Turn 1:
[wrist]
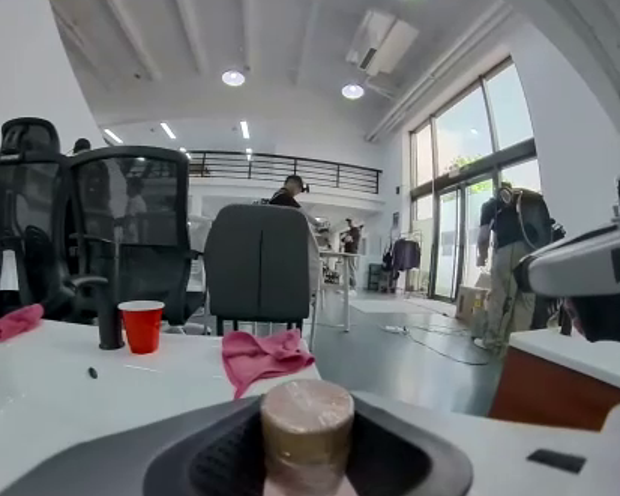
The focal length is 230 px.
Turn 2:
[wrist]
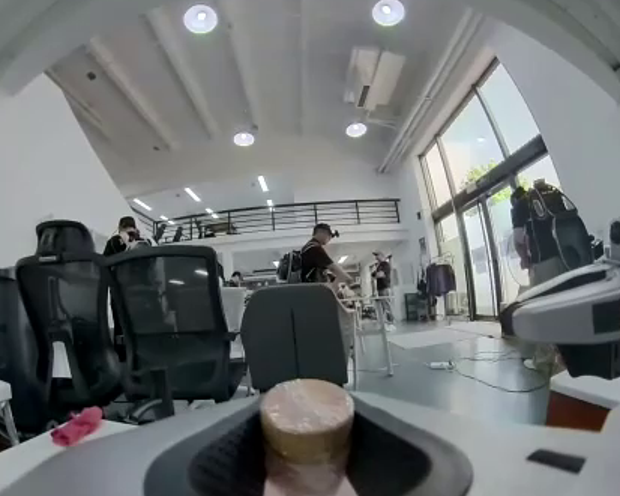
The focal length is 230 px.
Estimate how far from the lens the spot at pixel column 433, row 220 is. The scene depth at the spot at pixel column 433, row 220 is 5.78 meters.
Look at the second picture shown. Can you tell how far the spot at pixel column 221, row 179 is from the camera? The camera's distance to the spot at pixel column 221, row 179 comes out to 6.44 meters.
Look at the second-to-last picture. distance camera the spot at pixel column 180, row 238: The spot at pixel column 180, row 238 has a depth from the camera of 0.77 meters.
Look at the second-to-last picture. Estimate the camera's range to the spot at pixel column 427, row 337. The distance from the camera to the spot at pixel column 427, row 337 is 2.06 meters.
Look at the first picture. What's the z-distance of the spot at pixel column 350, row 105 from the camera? From where the picture was taken, the spot at pixel column 350, row 105 is about 6.55 meters away.
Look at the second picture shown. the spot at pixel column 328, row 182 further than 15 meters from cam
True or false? False.
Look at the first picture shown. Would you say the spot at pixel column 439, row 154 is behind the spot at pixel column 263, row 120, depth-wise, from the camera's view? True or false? False.
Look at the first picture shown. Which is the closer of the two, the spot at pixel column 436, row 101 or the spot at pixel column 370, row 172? Between the spot at pixel column 436, row 101 and the spot at pixel column 370, row 172, the one that comes first in depth is the spot at pixel column 436, row 101.
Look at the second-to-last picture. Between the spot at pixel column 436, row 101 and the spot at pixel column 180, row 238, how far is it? Measured point to point, the spot at pixel column 180, row 238 and the spot at pixel column 436, row 101 are 6.11 meters apart.
